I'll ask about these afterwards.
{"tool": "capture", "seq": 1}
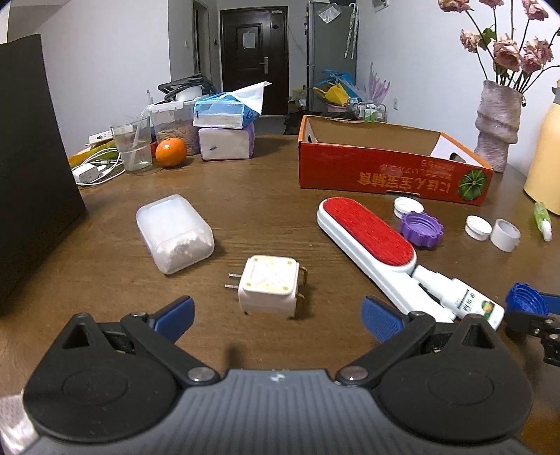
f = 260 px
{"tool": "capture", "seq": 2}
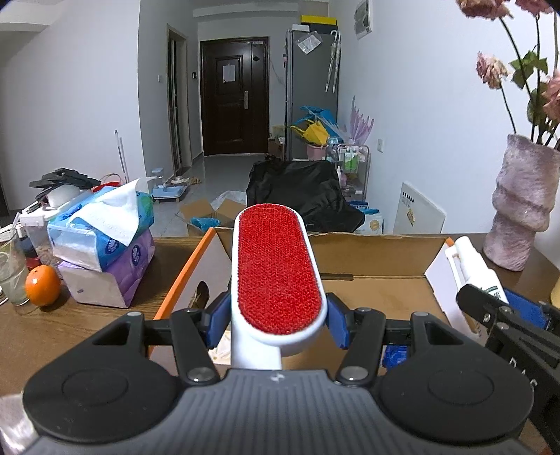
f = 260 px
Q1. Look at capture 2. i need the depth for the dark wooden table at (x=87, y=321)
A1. 10.1 in

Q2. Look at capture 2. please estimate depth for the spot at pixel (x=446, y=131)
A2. 34.3 in

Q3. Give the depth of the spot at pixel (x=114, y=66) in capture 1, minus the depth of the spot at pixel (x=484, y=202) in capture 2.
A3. 49.6 in

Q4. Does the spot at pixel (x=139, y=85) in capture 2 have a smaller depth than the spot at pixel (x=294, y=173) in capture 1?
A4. No

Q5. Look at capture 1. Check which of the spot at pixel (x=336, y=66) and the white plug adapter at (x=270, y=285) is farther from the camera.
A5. The spot at pixel (x=336, y=66)

